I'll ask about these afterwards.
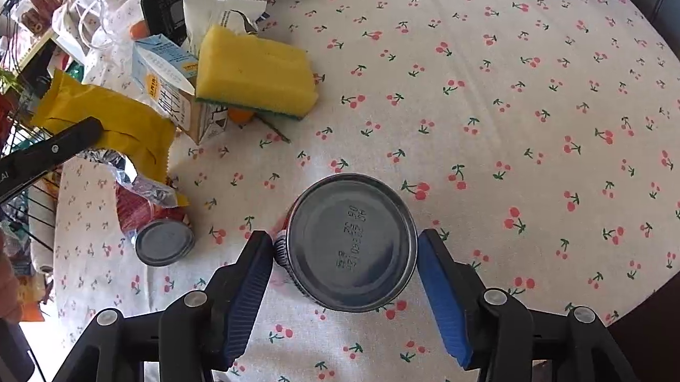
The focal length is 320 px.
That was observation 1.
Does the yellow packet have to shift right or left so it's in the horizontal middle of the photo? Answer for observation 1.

right

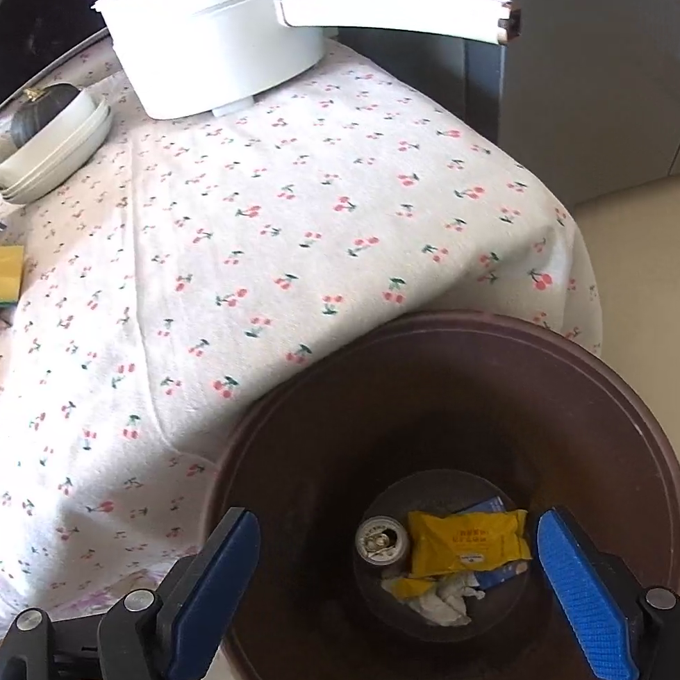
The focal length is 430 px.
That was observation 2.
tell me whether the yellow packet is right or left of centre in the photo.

right

